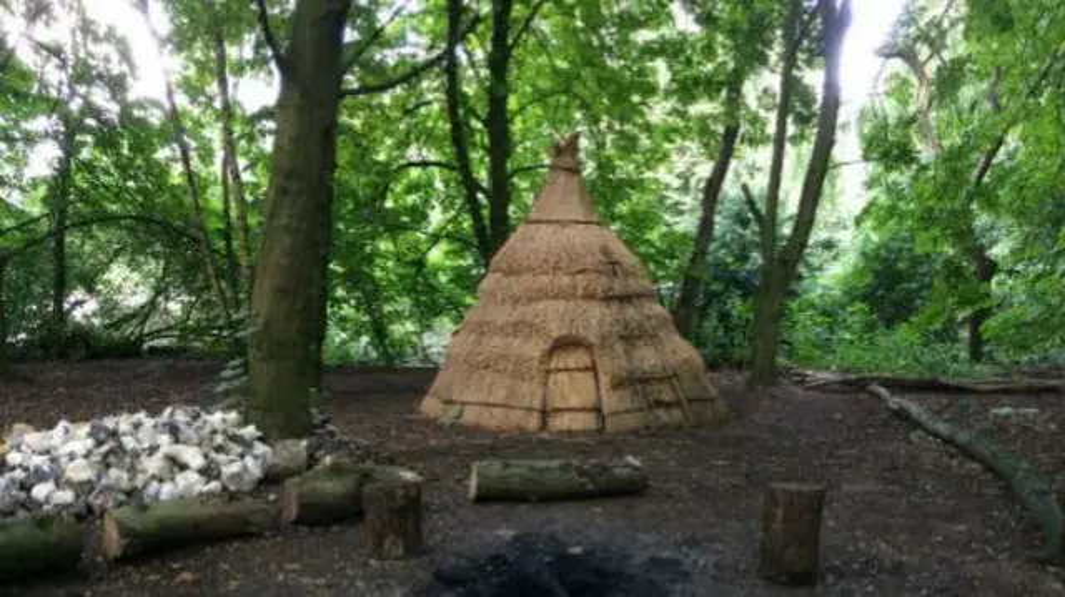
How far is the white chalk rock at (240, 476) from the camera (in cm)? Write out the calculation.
Endpoints: (221, 474), (261, 474)
Actual size ≈ 27.2 cm
Size in pixels = 261 − 221 = 40 px
Focal length ≈ 930 px
Distance = focal length × actual size ÷ size in pixels = 930 × 27.2 ÷ 40 = 632.4 cm
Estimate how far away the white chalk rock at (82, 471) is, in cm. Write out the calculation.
Endpoints: (64, 472), (96, 472)
Actual size ≈ 21.1 cm
Size in pixels = 96 − 64 = 32 px
Distance = focal length × actual size ÷ size in pixels = 930 × 21.1 ÷ 32 = 613.2 cm
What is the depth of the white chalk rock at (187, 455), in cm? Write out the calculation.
Endpoints: (164, 448), (204, 467)
Actual size ≈ 29.8 cm
Size in pixels = √((204 − 164)² + (467 − 448)²) = 44 px
Distance = focal length × actual size ÷ size in pixels = 930 × 29.8 ÷ 44 = 629.9 cm
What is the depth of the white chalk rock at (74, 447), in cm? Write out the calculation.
Endpoints: (59, 451), (94, 444)
Actual size ≈ 24.0 cm
Size in pixels = √((94 − 59)² + (451 − 444)²) = 36 px
Distance = focal length × actual size ÷ size in pixels = 930 × 24.0 ÷ 36 = 620.0 cm
